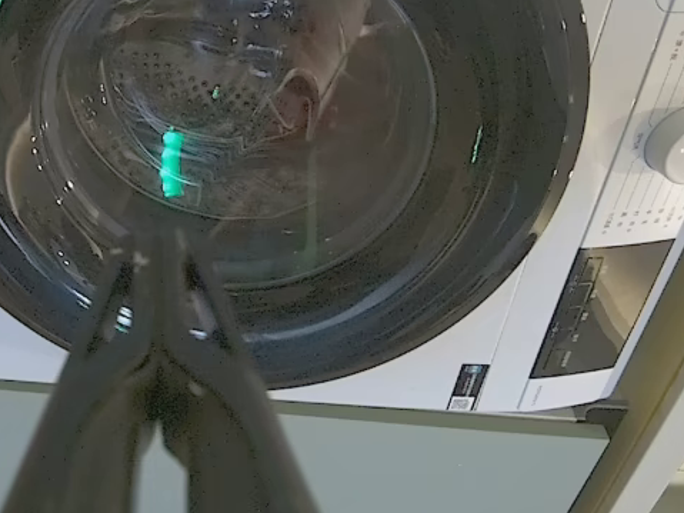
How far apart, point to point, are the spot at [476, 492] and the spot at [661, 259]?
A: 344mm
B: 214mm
A
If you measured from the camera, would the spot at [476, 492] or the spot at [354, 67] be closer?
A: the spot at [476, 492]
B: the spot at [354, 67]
B
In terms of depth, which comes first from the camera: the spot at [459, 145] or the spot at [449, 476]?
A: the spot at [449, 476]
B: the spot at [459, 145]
B
